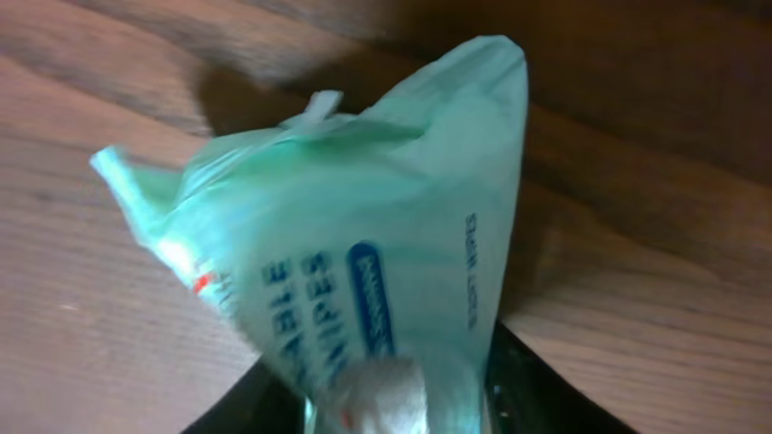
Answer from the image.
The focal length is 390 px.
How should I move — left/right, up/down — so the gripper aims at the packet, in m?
0.008 m to the left, 0.045 m up.

